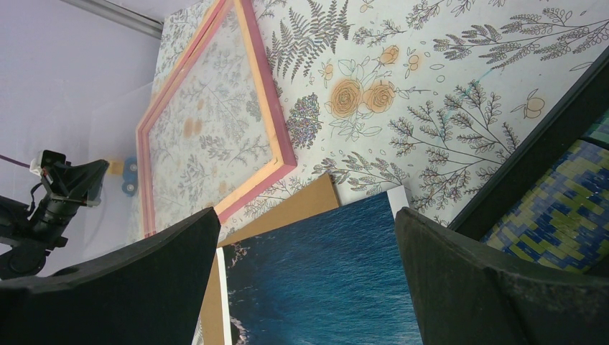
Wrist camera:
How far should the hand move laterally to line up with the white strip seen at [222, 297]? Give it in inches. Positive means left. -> 4.5
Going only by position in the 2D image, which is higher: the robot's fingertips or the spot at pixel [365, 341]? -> the robot's fingertips
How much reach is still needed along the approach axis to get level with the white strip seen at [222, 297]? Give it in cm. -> 6.0
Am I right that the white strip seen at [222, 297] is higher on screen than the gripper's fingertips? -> no
